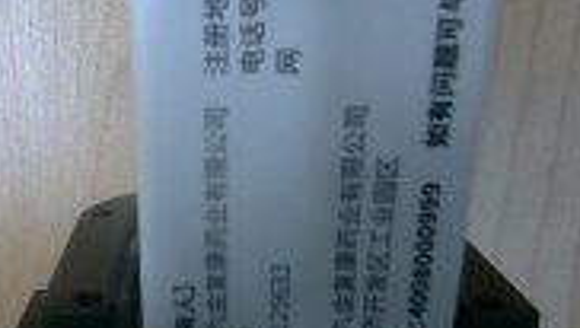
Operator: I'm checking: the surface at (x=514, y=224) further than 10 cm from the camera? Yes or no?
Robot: yes
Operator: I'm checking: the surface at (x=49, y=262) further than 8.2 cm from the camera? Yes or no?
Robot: yes
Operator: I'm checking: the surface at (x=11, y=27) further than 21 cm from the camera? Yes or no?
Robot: no
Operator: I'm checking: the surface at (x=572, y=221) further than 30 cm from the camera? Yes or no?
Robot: no
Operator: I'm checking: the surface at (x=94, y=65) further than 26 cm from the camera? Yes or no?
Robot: no
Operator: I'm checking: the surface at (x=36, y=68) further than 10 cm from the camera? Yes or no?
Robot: yes
